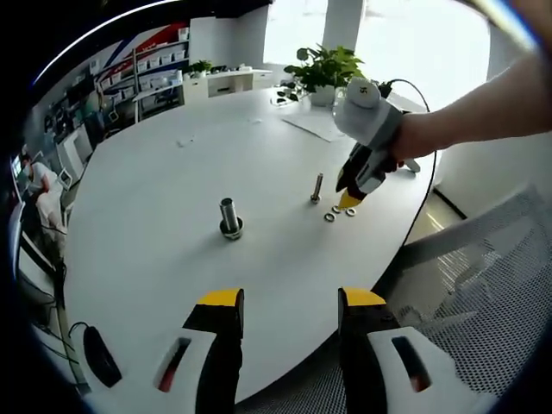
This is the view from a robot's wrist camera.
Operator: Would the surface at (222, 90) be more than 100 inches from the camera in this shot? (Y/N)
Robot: Y
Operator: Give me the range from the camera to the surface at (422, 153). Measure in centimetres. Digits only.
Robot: 18.1
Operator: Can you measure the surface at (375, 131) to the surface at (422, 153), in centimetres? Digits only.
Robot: 7.5
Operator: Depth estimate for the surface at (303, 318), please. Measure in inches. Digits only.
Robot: 7.9
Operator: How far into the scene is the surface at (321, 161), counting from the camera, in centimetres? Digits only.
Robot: 44.6
